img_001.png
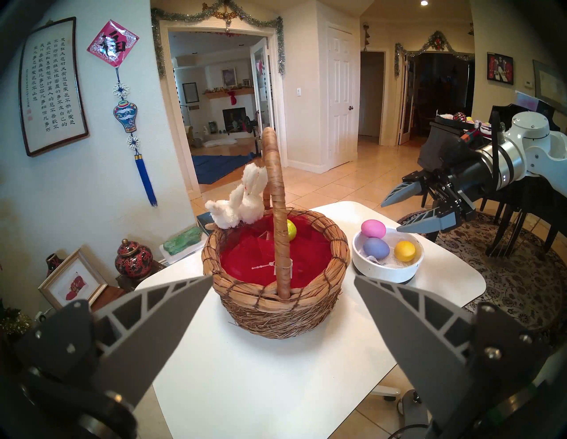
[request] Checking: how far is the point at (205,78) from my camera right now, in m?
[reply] 4.14 meters
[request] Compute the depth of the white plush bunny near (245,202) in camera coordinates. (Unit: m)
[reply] 0.37 meters
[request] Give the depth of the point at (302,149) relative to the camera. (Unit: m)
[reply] 3.39 meters
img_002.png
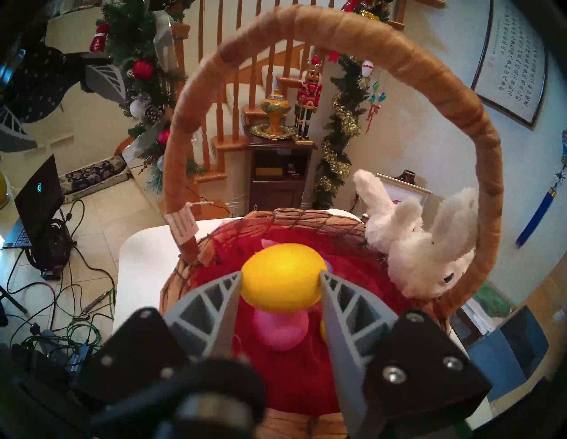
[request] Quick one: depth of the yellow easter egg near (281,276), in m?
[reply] 0.11 meters
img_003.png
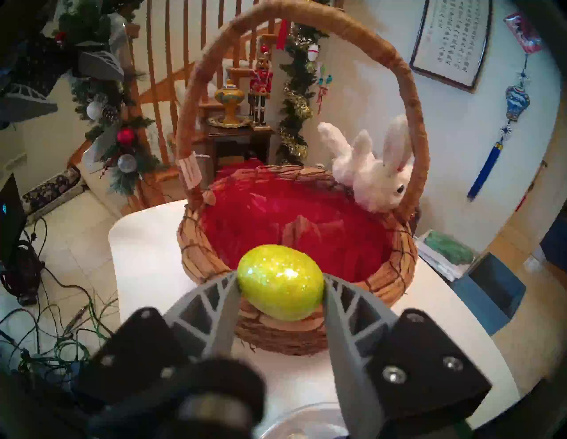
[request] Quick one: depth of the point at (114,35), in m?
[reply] 0.51 meters
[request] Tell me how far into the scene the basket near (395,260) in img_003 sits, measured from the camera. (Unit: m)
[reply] 0.19 meters
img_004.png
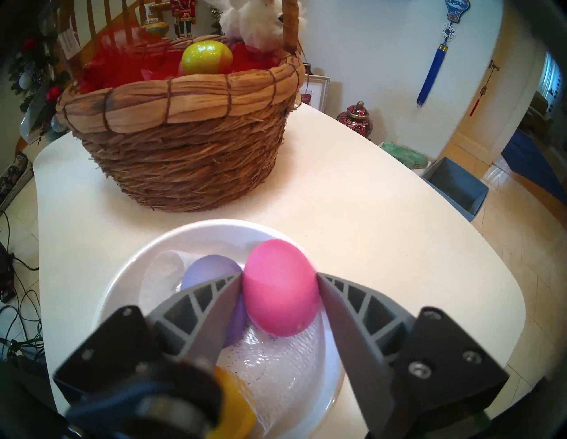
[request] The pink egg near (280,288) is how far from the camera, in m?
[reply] 0.11 meters
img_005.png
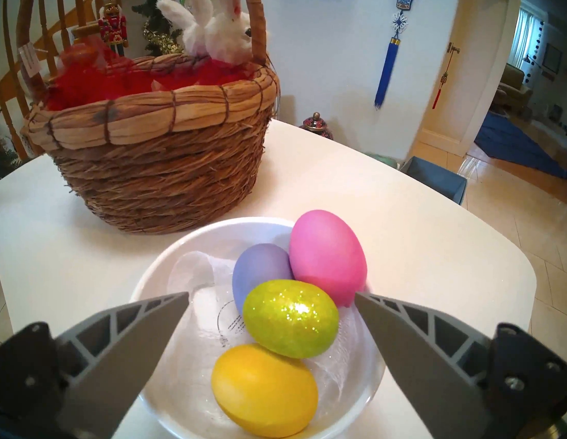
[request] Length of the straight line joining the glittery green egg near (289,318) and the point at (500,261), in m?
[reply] 0.27 meters
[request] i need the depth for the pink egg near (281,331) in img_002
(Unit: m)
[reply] 0.13 meters
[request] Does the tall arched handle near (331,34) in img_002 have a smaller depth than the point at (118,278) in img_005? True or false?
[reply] True
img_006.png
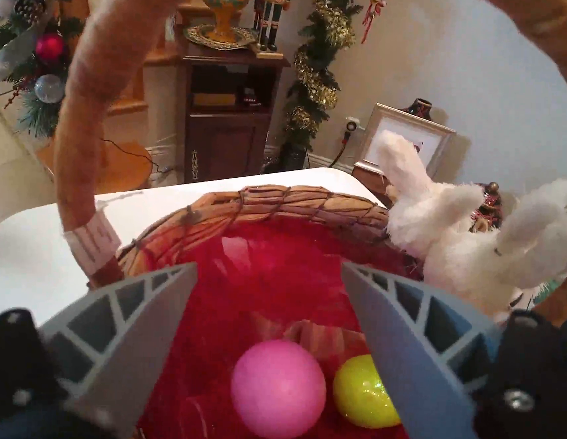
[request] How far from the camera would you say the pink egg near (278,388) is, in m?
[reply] 0.12 meters
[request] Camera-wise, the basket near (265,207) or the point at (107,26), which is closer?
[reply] The point at (107,26)
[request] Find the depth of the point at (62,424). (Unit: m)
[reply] 0.05 meters
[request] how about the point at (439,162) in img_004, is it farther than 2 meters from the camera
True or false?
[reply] False
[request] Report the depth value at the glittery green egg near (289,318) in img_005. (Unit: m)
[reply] 0.10 meters
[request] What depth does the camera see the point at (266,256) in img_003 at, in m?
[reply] 0.11 meters
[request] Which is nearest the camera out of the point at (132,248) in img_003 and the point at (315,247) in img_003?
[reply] The point at (315,247) in img_003
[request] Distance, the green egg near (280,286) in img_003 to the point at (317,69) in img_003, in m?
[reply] 1.22 meters
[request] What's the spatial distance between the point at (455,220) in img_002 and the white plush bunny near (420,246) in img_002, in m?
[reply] 0.05 meters
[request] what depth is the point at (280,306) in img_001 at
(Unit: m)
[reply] 0.24 meters
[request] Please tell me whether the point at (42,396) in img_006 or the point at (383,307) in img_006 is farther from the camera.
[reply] The point at (383,307) in img_006
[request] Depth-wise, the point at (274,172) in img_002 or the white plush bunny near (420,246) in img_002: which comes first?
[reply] The white plush bunny near (420,246) in img_002
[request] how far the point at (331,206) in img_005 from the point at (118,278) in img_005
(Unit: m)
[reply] 0.22 meters
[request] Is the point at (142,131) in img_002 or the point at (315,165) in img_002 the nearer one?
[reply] The point at (142,131) in img_002
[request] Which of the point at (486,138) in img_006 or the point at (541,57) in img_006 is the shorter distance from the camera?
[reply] The point at (541,57) in img_006
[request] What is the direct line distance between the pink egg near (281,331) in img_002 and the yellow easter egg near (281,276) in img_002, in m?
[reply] 0.05 meters
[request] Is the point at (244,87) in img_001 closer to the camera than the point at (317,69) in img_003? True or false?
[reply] False
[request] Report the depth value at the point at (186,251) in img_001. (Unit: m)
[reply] 1.30 meters
